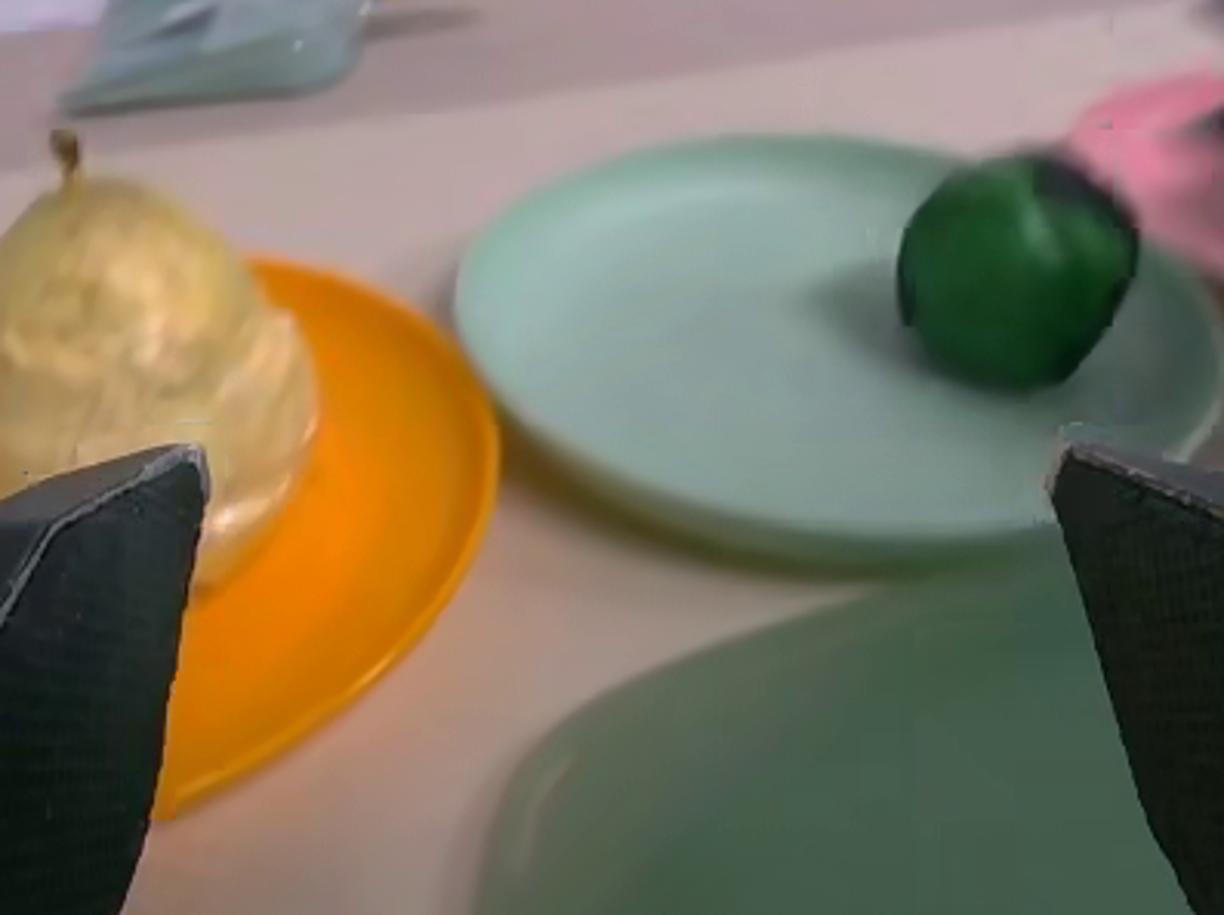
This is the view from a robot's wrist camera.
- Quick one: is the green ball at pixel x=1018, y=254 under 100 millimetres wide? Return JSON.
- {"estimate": true}
